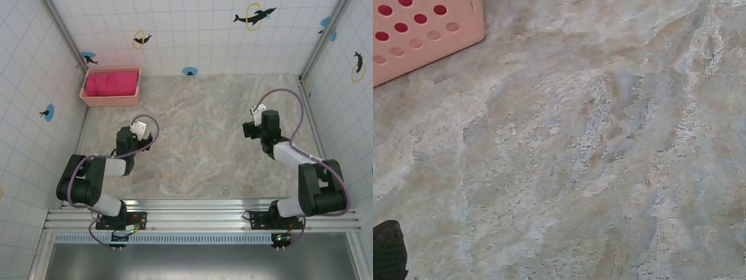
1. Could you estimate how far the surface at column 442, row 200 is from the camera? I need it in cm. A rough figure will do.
About 21 centimetres
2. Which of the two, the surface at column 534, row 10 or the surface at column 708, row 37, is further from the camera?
The surface at column 534, row 10
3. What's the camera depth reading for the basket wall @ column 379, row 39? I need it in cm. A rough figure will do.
About 26 centimetres
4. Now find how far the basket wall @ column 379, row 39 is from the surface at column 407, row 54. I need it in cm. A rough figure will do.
About 2 centimetres
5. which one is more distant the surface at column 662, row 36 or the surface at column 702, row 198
The surface at column 662, row 36
